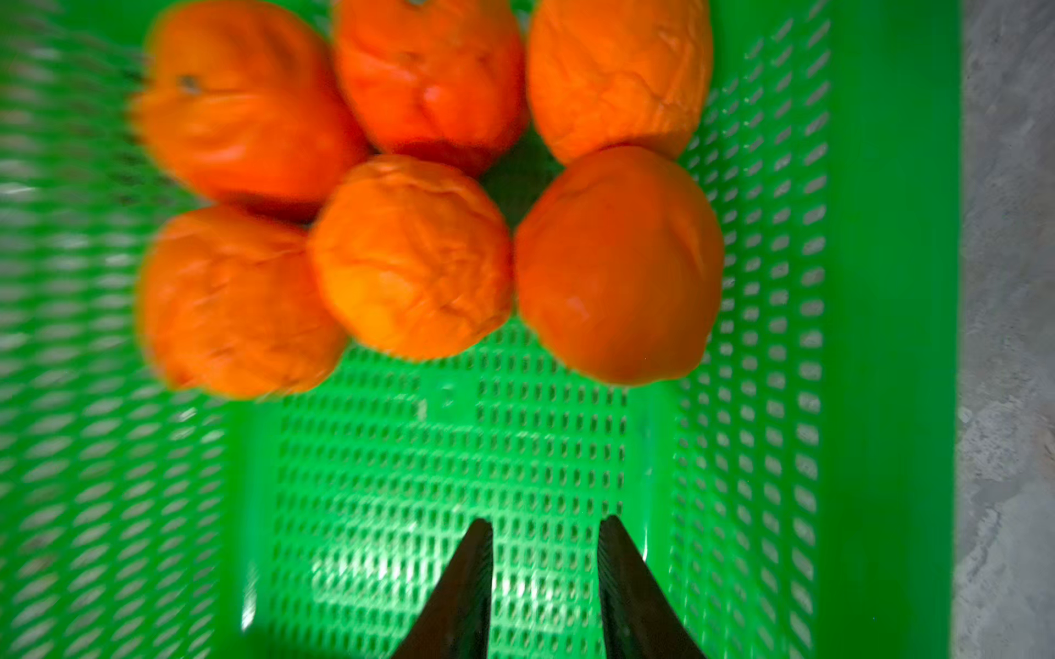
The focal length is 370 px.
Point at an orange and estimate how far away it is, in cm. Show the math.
Position in the image: (621, 248)
Opposite edges: (515, 270), (723, 262)
Size in pixels = √((723 - 515)² + (270 - 262)²) = 208 px
True size ≈ 6.5 cm
Depth = focal length × true size / size in pixels = 370 × 6.5 / 208 = 11.6 cm
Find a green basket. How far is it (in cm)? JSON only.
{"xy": [206, 527], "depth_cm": 17.2}
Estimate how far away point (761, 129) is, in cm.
11.8
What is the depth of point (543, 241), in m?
0.114
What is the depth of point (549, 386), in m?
0.174
